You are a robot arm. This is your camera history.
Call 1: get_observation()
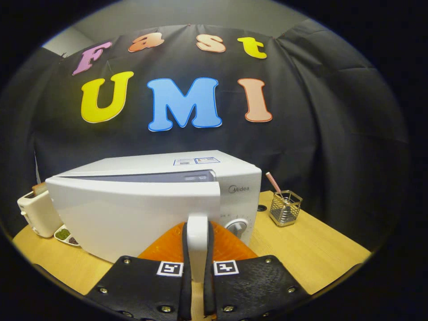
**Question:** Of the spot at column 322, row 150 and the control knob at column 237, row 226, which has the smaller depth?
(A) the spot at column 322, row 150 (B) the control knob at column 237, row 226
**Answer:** (B)

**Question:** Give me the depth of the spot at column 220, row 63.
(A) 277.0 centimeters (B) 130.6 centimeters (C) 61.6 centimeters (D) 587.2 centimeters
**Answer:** (C)

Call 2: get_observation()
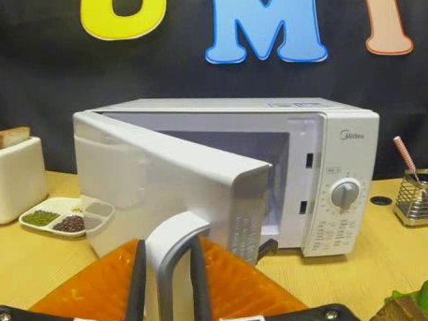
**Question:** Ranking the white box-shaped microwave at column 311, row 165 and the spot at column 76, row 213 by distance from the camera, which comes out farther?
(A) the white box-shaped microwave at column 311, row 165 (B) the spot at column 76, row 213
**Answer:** (B)

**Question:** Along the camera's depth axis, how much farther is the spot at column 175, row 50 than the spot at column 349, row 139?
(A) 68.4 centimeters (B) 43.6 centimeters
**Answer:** (B)

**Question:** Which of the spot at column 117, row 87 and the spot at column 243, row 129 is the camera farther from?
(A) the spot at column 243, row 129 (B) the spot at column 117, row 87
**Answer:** (B)

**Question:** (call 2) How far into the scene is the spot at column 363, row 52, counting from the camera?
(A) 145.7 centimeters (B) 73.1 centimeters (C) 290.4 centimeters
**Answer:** (B)

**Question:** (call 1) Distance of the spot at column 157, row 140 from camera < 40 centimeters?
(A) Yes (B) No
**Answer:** (B)

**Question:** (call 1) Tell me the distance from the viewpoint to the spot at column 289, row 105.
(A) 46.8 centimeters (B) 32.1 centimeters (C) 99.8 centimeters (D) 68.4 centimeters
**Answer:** (D)

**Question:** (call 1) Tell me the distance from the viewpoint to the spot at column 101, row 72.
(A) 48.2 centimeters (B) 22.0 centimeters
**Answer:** (A)

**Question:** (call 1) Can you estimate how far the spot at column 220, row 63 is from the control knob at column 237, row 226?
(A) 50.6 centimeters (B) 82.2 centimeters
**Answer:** (B)

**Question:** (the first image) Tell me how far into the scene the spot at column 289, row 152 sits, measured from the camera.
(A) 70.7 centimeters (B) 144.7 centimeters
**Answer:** (A)

